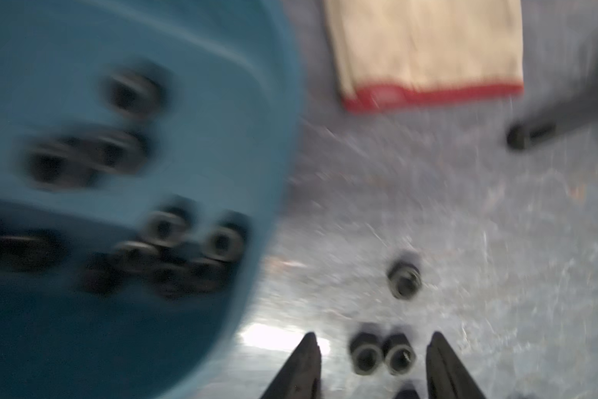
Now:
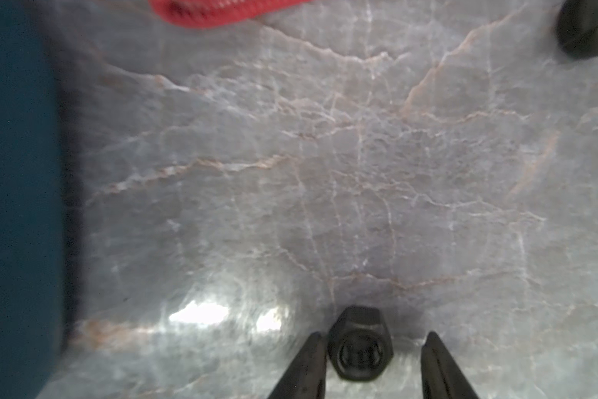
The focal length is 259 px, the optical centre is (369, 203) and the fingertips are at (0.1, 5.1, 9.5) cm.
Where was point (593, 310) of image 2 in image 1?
[517, 279]
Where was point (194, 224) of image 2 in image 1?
[327, 206]
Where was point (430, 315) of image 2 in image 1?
[438, 272]
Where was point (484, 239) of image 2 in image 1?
[467, 233]
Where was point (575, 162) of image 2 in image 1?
[512, 200]
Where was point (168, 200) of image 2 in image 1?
[316, 191]
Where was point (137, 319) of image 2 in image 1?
[288, 257]
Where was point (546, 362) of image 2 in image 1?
[493, 306]
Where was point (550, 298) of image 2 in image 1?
[497, 269]
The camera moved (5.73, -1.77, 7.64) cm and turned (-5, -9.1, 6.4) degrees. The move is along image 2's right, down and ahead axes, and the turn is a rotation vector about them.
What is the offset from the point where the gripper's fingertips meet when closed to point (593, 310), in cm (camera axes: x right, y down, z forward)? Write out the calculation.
Match in image 1: (517, 279)
Lens distortion: small
With the camera's turn undone = (517, 279) rotated by (5, 9.1, -6.4) degrees = (581, 241)
Parallax in y = 241 - 310 = -69 px
Pixels from centre = 241 - 203 = 38 px
Depth = (focal length · move down - pixels from centre · move ahead) / parallax = (259 · (-1.77) - 38 · 7.64) / (-69) = (-458.43 - 290.32) / (-69) = -748.75 / (-69) = 10.9 cm
Right of the camera ≈ 9.4 cm
Down from the camera ≈ 4.2 cm
Offset = (right, down, depth) - fingertips = (9.4, 4.2, 10.9) - (0.1, 5.1, 9.5) = (9.3, -0.9, 1.4) cm
Would closing now pinch that exact spot? no
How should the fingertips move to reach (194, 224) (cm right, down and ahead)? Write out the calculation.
Match in image 1: (327, 206)
Lens distortion: small
With the camera's turn undone = (327, 206) rotated by (5, 9.1, -6.4) degrees = (368, 186)
Parallax in x = 368 - 194 = 174 px
Pixels from centre = 368 - 369 = -1 px
Depth = (focal length · move right - pixels from centre · move ahead) / parallax = (259 · 5.73 - (-1) · 7.64) / 174 = (1484.07 - (-7.64)) / 174 = 1491.71 / 174 = 8.6 cm
Right of the camera = (x - centre x) · depth / focal length = (194 - 369) · 8.6 / 259 = -5.8 cm
Down from the camera = (y - centre y) · depth / focal length = (224 - 203) · 8.6 / 259 = 0.7 cm
Offset = (right, down, depth) - fingertips = (-5.8, 0.7, 8.6) - (0.1, 5.1, 9.5) = (-5.9, -4.4, -0.9) cm
Would closing now pinch that exact spot? no
